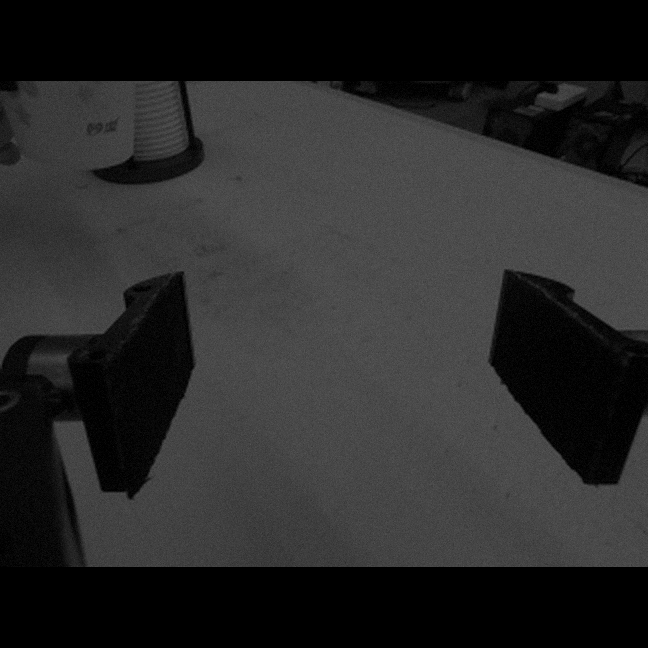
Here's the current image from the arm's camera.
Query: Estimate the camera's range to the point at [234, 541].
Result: Around 6.5 in.
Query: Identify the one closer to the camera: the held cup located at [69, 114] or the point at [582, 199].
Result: The held cup located at [69, 114].
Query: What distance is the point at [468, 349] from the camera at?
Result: Around 9.7 in.
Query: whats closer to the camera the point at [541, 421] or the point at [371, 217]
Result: The point at [541, 421].
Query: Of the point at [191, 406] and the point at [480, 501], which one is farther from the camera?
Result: The point at [191, 406].
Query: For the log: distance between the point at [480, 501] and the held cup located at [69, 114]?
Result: Around 9.5 in.
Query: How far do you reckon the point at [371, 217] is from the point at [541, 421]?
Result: Around 10.8 in.
